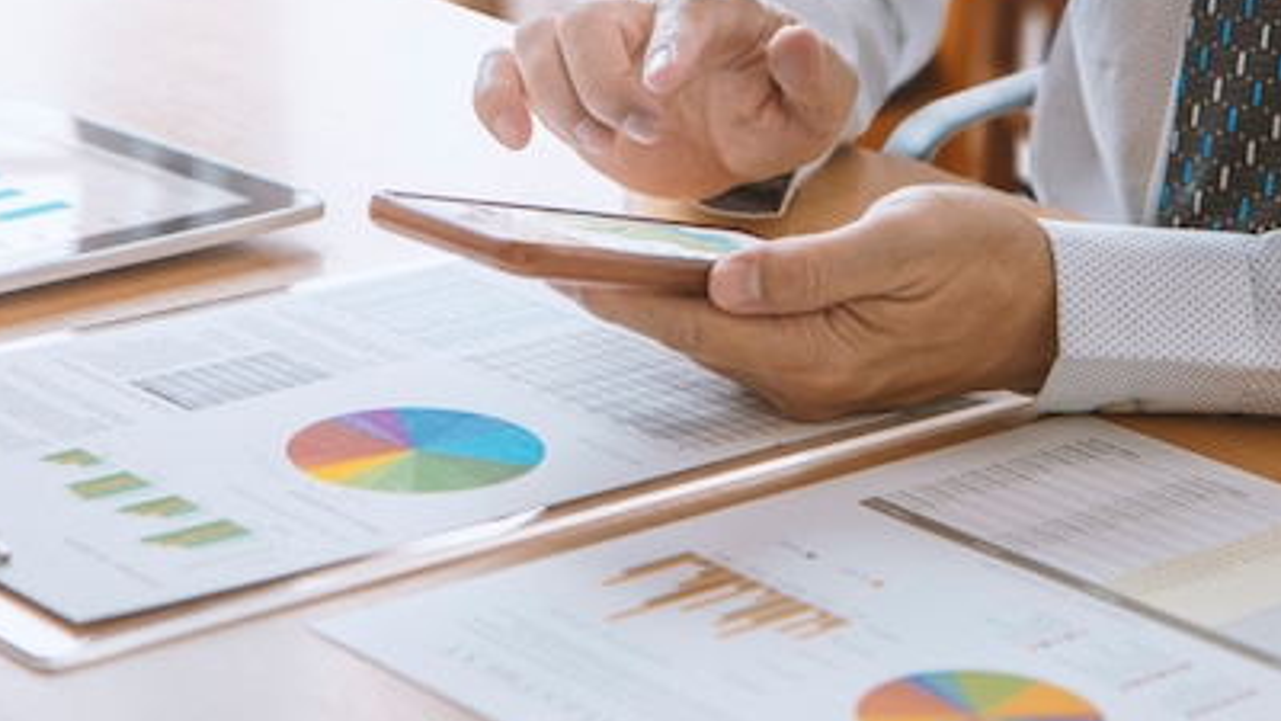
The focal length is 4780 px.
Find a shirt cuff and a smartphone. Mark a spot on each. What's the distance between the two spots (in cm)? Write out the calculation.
Shirt cuff: pixel (1151, 318), depth ≈ 154.7 cm
Smartphone: pixel (562, 241), depth ≈ 149.7 cm
Offset across the image ≈ 19.0 cm
Depth offset = 154.7 − 149.7 = 5.0 cm
Straight-line distance = √(offset across the image² + depth offset²) = √(19.0² + 5.0²) = 19.6 cm
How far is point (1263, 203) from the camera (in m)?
1.763
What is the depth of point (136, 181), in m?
1.743
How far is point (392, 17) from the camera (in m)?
2.020
